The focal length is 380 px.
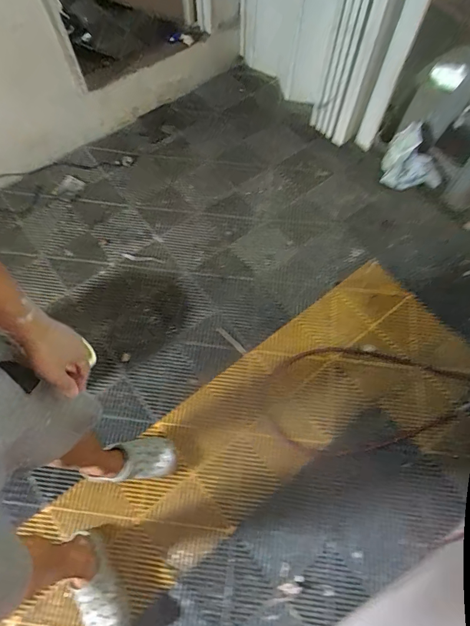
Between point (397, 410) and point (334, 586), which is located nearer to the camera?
point (334, 586)

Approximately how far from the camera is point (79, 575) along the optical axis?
3.150 feet

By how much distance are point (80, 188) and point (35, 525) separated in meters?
1.222

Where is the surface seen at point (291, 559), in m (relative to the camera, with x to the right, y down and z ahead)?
(0.162, 0.702, 1.084)

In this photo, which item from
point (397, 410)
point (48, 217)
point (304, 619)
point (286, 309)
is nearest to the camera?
point (304, 619)

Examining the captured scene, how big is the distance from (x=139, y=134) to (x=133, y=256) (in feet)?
2.071

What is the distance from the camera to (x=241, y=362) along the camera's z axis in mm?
1328

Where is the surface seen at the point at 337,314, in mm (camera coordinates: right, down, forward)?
(374, 5, 1388)

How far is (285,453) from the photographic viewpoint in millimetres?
1206

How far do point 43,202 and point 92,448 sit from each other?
1.030 metres

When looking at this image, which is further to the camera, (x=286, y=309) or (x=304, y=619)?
(x=286, y=309)

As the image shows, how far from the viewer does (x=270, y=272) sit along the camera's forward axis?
1.445 m

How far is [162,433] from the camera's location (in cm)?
123.6

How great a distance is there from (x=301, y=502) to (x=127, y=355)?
73.4 centimetres

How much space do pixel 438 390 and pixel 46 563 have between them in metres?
1.210

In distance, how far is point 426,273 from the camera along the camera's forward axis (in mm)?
1440

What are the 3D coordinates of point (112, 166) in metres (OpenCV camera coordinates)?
(-0.517, -0.617, 1.607)

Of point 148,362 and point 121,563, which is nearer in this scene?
point 121,563

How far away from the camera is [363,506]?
113.7 centimetres

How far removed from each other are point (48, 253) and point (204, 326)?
690 millimetres

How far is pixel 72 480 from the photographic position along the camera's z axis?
1193 mm

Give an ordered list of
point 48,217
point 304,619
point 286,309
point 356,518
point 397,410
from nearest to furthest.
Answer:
point 304,619, point 356,518, point 397,410, point 286,309, point 48,217

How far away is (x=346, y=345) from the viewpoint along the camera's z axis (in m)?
1.340
